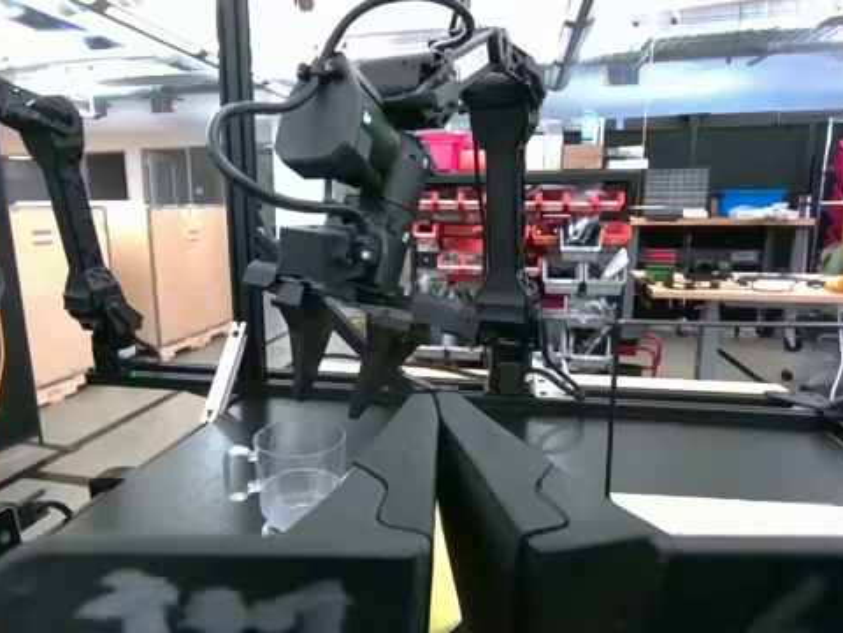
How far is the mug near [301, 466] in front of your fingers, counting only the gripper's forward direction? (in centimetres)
30.0
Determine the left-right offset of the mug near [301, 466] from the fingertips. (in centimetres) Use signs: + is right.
-7.4
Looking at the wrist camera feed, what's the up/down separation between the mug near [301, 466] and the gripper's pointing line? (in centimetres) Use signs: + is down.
+22.3
